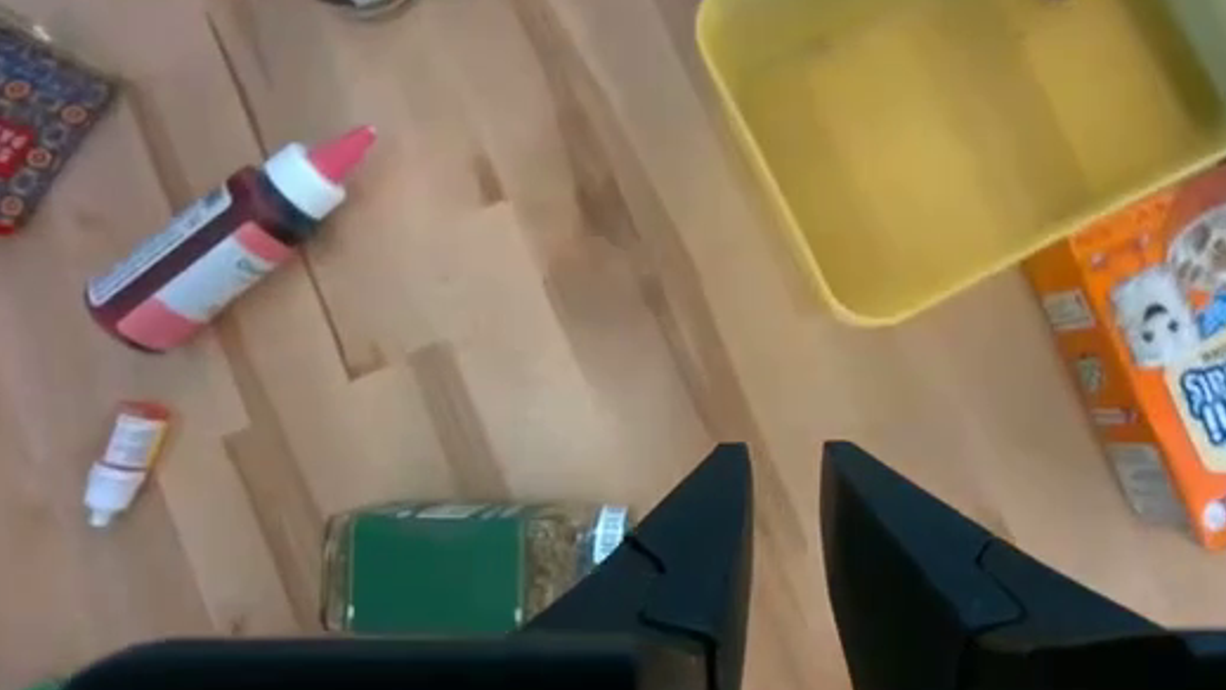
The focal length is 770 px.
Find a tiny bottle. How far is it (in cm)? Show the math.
Location: (237, 235)
Opposite edges: (111, 332), (372, 132)
Size in pixels = √((372 − 111)² + (332 − 132)²) = 329 px
Physical size ≈ 11.9 cm
Depth = focal length × physical size ÷ size in pixels = 770 × 11.9 ÷ 329 = 27.9 cm
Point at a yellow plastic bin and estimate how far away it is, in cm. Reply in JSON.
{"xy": [960, 109], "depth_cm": 31.2}
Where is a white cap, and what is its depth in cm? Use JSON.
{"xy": [114, 483], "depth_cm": 29.1}
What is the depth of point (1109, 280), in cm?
26.4
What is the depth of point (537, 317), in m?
0.308
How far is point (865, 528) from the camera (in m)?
0.082
